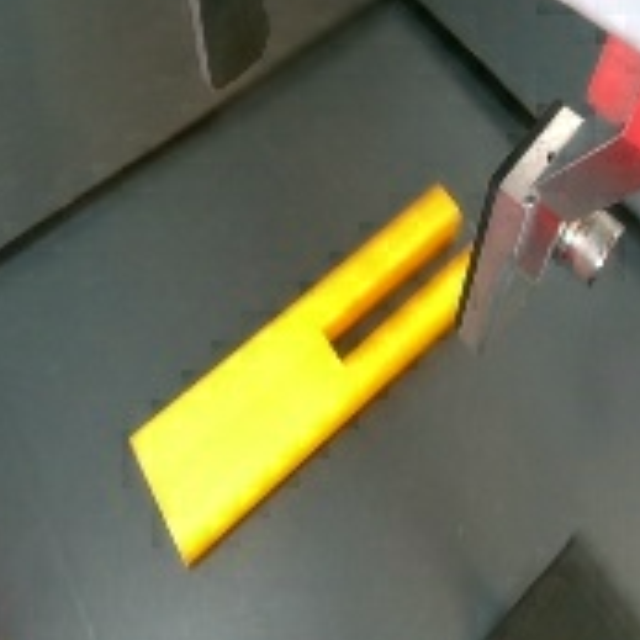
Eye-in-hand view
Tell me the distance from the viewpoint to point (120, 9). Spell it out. Twenty-five centimetres
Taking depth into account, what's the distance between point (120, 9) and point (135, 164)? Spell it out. Five centimetres
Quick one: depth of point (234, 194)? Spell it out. Twenty-six centimetres
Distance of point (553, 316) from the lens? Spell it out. Twenty-four centimetres
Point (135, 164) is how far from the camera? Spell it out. Twenty-seven centimetres
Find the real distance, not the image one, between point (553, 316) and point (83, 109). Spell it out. Twenty-one centimetres
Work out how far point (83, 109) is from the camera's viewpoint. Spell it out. Twenty-five centimetres
